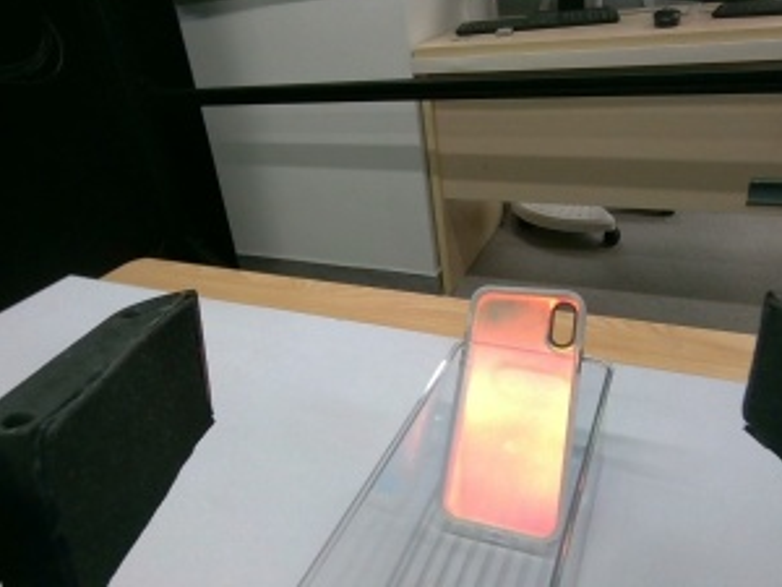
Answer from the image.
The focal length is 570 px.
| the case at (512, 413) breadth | 6.6 cm |
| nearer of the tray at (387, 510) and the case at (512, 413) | the tray |
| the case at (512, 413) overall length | 14.5 cm |
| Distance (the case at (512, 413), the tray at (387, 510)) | 9.4 cm |
